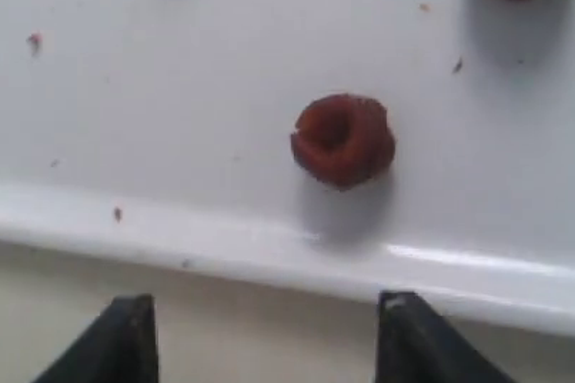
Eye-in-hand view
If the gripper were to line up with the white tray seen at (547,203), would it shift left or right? Hmm, right.
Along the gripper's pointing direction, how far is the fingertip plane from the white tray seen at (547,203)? 3.0 in from the fingertips.
